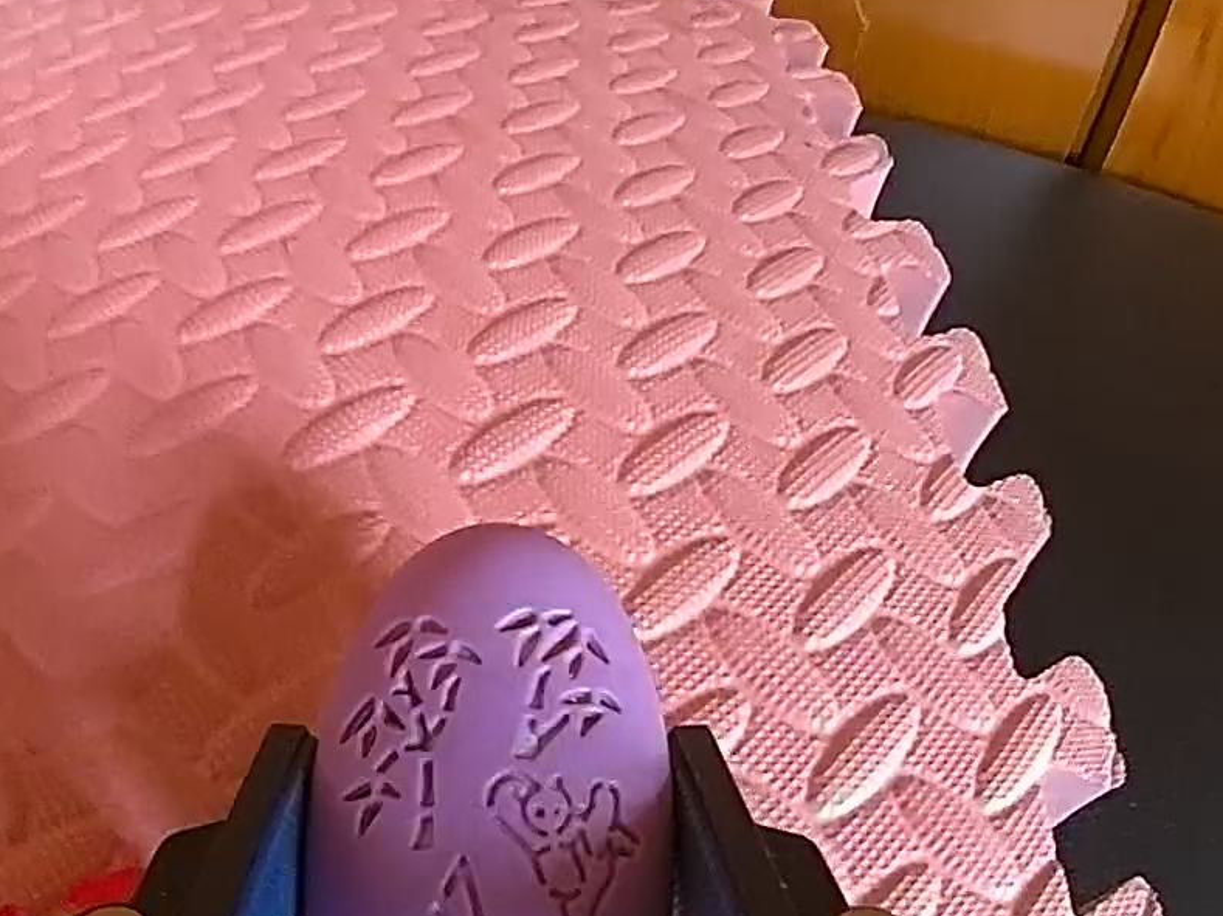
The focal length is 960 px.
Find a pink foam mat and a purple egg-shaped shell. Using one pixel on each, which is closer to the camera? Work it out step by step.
Pink foam mat: pixel (44, 344), depth ≈ 19.2 cm
Purple egg-shaped shell: pixel (485, 809), depth ≈ 9.8 cm
Depths: 9.8 < 19.2
Closer: purple egg-shaped shell
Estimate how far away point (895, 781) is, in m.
0.14
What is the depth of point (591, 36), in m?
0.30
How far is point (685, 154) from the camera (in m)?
0.25
